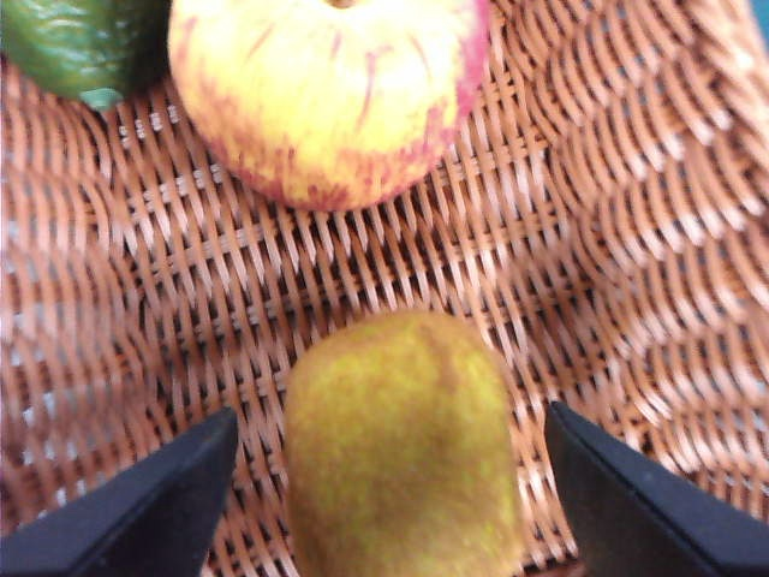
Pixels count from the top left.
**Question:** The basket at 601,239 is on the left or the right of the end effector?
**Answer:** right

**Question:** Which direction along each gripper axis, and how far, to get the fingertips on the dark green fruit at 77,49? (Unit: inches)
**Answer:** 3.0in to the left, 3.1in up, 1.4in forward

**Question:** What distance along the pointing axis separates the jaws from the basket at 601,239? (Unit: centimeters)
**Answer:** ~4.9cm

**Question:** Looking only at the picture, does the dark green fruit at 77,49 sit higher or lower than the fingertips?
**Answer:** higher

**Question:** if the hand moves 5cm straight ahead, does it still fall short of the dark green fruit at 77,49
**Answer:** no

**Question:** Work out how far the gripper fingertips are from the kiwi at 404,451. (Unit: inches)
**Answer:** ~0.5in

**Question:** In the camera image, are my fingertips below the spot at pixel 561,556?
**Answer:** no

